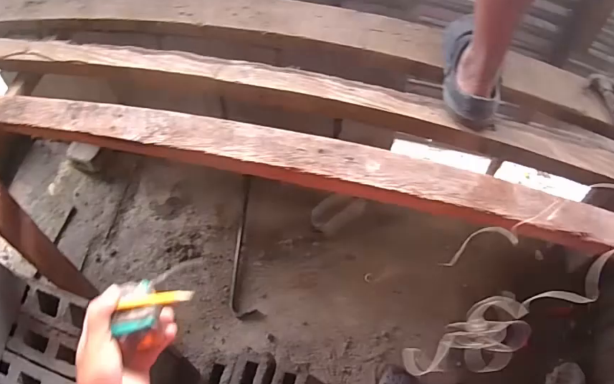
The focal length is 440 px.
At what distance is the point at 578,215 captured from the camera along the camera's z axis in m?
0.62

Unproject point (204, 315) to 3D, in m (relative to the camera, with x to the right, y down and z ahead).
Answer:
(-0.373, 0.443, 1.520)

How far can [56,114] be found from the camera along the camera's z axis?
2.369 feet

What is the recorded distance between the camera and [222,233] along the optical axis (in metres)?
1.69

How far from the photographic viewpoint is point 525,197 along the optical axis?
628mm

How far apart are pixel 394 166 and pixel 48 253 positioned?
851 millimetres

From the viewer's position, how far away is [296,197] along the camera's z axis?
173.4cm

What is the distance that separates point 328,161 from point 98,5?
69.0 centimetres

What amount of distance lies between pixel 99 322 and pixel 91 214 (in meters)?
1.51

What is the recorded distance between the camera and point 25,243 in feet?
2.86

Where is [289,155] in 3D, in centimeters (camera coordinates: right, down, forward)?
(-2.6, -5.6, 66.4)

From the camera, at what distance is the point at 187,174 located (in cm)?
176.5

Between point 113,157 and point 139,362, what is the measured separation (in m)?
1.56

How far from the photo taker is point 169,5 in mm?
858

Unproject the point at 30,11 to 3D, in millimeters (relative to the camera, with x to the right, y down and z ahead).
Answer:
(-701, -487, 900)

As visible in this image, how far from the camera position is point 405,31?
83.1 centimetres
